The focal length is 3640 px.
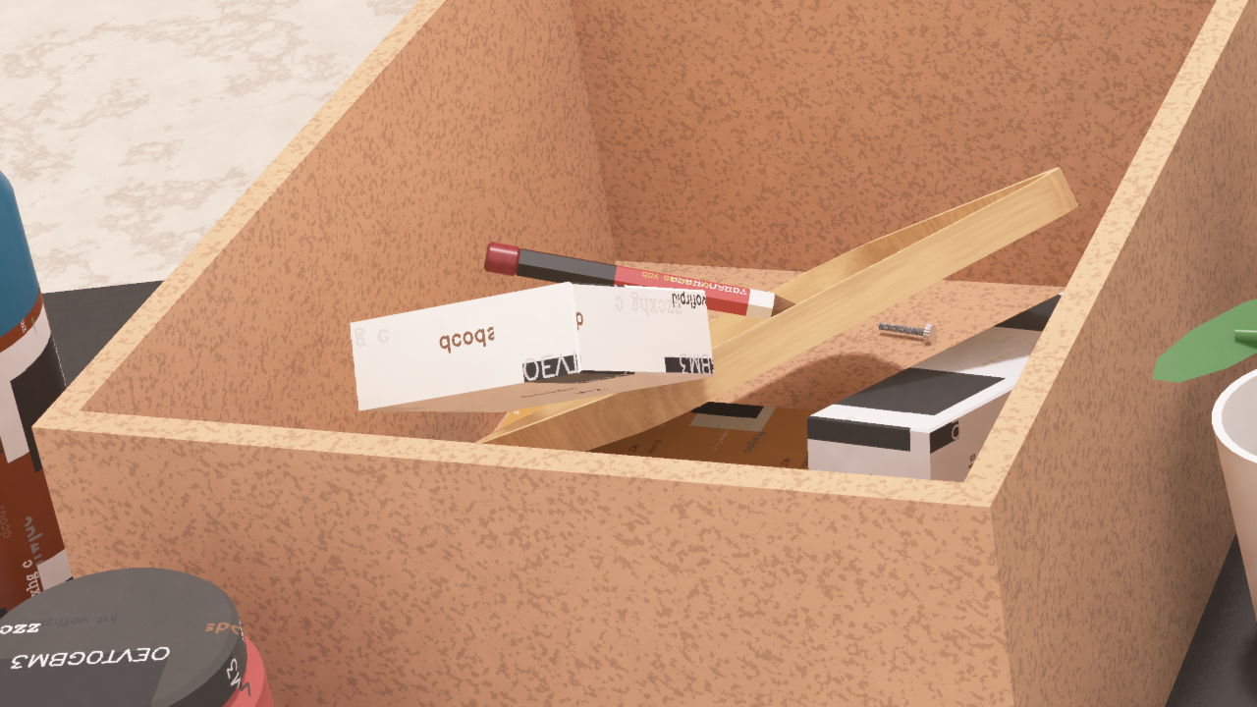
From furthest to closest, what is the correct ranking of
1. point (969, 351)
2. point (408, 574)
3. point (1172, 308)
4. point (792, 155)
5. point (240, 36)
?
1. point (240, 36)
2. point (792, 155)
3. point (969, 351)
4. point (1172, 308)
5. point (408, 574)

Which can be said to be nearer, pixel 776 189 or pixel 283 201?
pixel 283 201

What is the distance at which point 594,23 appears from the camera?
1417 millimetres

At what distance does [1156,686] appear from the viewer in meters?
1.159

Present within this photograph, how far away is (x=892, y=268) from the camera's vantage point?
1.178 meters

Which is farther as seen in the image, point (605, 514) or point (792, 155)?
point (792, 155)

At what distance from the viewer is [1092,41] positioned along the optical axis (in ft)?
4.399

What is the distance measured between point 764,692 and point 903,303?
0.392 meters

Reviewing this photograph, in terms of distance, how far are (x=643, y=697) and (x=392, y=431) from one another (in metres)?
0.261

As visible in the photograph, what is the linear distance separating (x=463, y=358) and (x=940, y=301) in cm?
35.8

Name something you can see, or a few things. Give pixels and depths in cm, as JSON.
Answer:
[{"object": "box", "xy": [531, 349], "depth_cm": 107.9}, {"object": "tray", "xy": [809, 315], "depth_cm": 116.3}]

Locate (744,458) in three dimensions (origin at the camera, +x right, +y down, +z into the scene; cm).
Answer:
(4.1, 3.7, 128.2)

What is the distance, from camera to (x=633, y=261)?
4.826ft

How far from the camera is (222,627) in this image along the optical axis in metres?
1.022

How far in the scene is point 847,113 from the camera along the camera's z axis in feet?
4.581

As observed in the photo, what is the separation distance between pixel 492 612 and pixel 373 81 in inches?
10.51

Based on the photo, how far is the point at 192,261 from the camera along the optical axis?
1.168 metres

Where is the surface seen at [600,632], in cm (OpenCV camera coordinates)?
(-0.8, 8.1, 105.3)
